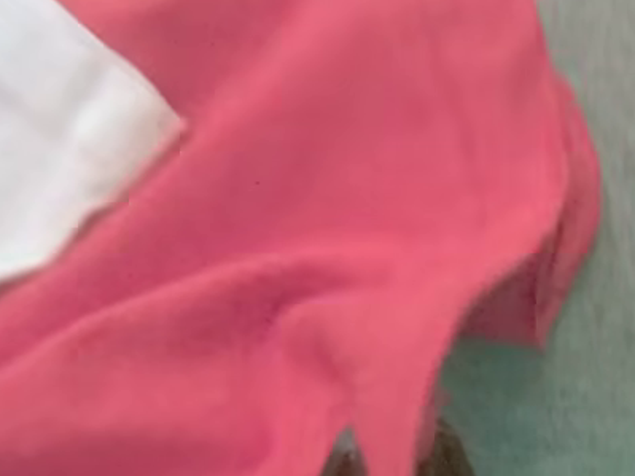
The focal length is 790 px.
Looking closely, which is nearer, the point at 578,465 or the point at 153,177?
the point at 578,465

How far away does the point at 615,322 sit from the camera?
0.134 metres

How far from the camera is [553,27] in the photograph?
18.6 cm

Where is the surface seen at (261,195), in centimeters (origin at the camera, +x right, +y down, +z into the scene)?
(-1.0, -0.7, 14.3)

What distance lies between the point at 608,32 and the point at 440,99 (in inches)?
2.52

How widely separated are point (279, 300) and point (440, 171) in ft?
0.115

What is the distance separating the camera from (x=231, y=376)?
12.8 cm

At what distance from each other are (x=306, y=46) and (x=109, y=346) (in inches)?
2.50

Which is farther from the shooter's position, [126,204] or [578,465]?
[126,204]

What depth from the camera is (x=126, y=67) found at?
0.523 ft

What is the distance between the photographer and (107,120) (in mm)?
156

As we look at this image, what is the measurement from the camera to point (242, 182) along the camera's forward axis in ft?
0.472

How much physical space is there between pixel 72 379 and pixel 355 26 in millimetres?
78

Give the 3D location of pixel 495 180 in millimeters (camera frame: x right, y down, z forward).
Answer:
(30, -9, 132)

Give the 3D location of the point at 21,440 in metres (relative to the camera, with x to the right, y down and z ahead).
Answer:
(-0.046, 0.031, 0.122)

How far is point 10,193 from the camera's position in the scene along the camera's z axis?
0.158m

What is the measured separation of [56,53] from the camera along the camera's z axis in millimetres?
164

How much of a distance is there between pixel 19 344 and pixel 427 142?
0.079m

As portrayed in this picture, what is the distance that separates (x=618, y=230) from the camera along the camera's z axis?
0.478 ft

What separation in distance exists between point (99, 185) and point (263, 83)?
0.036 meters
